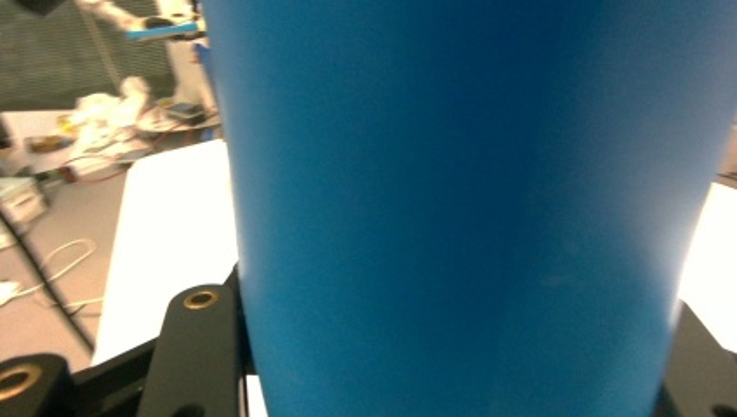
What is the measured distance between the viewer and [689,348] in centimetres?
6.7

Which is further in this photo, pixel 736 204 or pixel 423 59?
pixel 736 204

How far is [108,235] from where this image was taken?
1.621 meters

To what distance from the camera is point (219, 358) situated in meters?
0.068

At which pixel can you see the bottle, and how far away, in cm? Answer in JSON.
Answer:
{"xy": [452, 200], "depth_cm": 4.3}

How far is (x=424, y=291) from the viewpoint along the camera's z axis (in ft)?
0.158

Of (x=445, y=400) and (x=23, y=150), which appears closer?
(x=445, y=400)

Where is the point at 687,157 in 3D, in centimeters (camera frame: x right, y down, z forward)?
(3.8, -0.6, 4.5)

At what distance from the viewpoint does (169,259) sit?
0.349 m

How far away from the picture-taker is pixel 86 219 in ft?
5.778

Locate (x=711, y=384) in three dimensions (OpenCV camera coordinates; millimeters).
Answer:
(55, 28, 60)

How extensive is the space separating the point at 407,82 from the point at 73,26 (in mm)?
3651

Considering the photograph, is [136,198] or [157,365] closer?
[157,365]

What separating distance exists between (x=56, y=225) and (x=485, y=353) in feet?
7.357

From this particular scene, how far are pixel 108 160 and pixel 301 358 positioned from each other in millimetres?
2676

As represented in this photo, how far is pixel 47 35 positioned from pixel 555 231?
3.713 meters

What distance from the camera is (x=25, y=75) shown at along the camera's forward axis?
2.752 meters

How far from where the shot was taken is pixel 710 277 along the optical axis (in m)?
0.275
